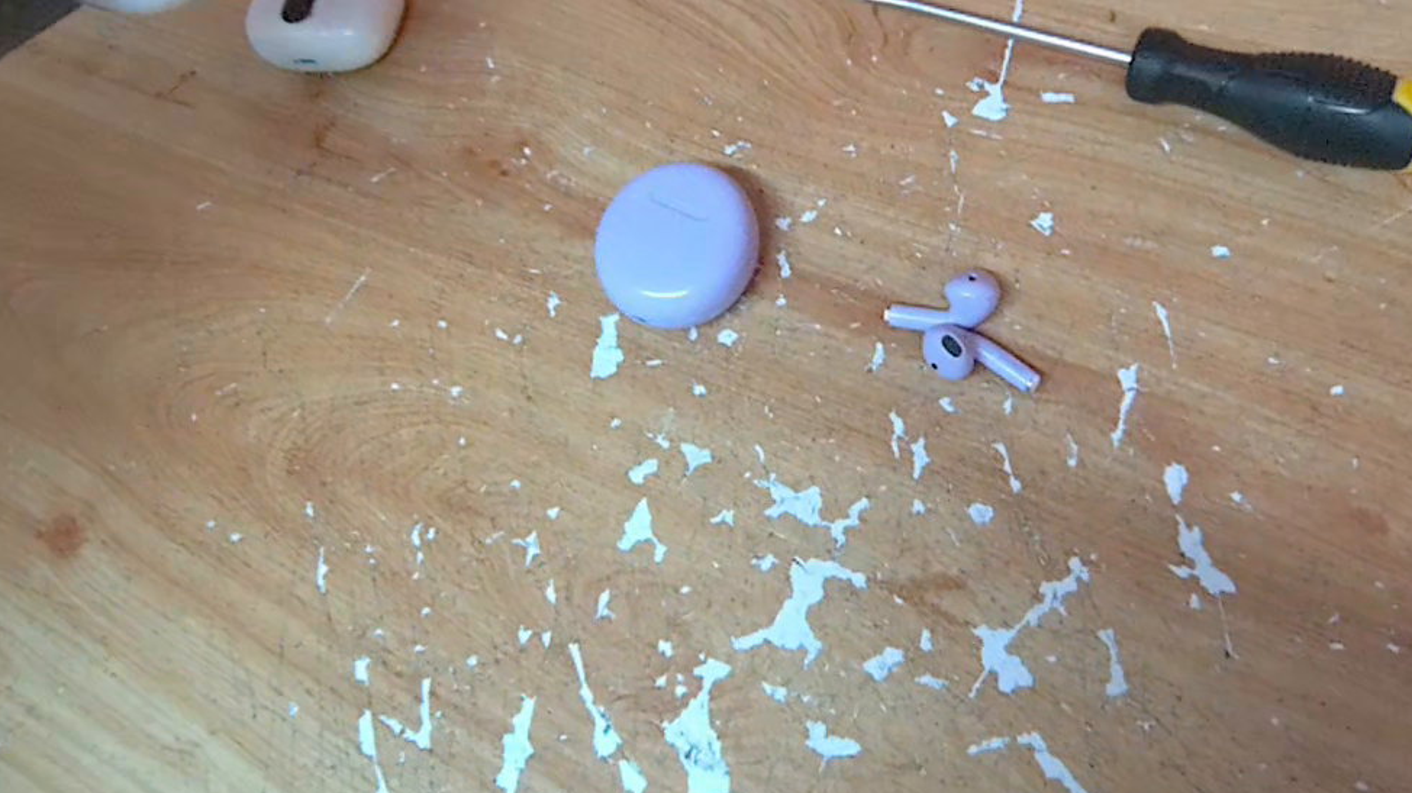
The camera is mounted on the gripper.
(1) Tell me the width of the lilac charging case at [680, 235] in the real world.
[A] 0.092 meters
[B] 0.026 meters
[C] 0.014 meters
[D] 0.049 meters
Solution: [D]
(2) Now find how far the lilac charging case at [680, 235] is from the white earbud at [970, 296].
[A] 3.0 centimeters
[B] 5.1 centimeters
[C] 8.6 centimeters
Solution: [C]
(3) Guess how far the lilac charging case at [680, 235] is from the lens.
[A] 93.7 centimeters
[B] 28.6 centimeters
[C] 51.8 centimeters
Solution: [B]
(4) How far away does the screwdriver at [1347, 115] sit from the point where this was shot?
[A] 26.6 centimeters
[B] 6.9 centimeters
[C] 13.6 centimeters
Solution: [A]
